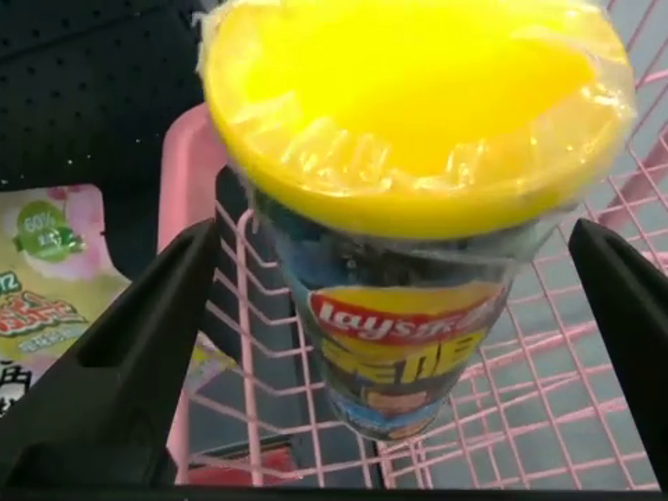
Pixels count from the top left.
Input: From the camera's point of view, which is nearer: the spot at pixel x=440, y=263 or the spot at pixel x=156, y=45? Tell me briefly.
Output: The closer one is the spot at pixel x=440, y=263.
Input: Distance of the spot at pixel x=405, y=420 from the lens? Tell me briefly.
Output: 17.7 centimetres.
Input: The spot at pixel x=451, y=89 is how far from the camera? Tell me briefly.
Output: Roughly 6.3 centimetres.
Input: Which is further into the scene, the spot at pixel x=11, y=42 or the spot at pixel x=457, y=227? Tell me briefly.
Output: the spot at pixel x=11, y=42
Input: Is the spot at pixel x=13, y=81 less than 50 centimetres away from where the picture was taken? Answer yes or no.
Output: Yes
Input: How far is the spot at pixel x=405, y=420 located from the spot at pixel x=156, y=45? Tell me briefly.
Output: Estimated: 34.3 centimetres.
